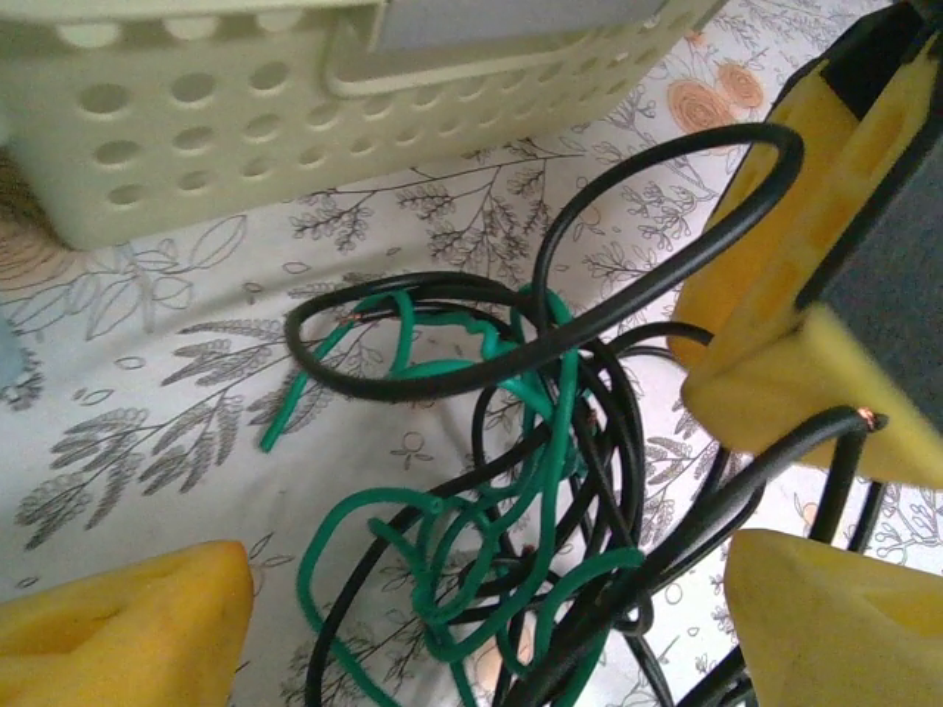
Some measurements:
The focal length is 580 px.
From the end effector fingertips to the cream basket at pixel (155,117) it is 3.9 inches.
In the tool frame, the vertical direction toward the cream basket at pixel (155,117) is up.
